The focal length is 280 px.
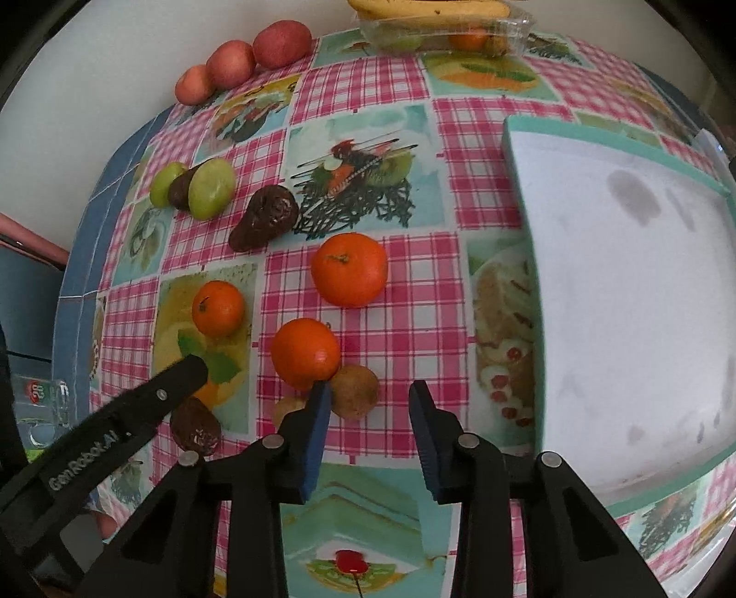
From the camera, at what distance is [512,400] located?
5.02 inches

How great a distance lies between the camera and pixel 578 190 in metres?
0.135

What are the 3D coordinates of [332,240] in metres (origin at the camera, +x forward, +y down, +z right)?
(0.136, -0.037, -0.017)

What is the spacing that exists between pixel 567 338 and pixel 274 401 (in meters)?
0.170

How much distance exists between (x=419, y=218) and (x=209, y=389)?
0.583 feet

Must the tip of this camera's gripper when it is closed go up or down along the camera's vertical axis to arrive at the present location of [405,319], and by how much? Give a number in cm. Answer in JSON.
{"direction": "up", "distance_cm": 3.4}

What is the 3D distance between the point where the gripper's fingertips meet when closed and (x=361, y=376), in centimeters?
0.9

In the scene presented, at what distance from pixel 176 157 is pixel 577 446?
458 mm

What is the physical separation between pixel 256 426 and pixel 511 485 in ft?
0.483

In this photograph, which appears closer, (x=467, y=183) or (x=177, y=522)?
(x=177, y=522)

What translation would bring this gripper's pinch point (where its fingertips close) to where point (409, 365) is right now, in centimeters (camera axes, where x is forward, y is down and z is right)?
(1.5, -1.1, 2.1)

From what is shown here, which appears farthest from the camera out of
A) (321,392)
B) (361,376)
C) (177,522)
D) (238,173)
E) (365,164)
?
(238,173)

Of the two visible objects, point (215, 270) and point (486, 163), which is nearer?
point (486, 163)

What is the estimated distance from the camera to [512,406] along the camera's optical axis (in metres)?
0.127

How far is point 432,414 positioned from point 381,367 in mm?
64

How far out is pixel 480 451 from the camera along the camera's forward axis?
65 mm

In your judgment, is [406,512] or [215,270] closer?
[406,512]

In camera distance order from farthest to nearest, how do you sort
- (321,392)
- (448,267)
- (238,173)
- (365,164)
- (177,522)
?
(238,173) > (365,164) > (448,267) > (321,392) > (177,522)

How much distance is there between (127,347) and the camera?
0.669 ft

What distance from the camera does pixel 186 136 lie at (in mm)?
254

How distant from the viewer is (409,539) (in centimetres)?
12.0

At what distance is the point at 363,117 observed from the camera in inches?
7.29

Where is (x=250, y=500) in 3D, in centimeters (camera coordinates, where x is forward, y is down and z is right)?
(5.1, 4.3, -2.7)

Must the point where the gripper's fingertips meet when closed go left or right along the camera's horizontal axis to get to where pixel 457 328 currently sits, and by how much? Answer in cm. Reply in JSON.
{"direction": "right", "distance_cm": 4.6}

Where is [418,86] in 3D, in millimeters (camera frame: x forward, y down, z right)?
(179, -195, 44)

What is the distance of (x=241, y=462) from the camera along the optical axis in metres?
0.065

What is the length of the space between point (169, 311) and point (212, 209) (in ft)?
0.302
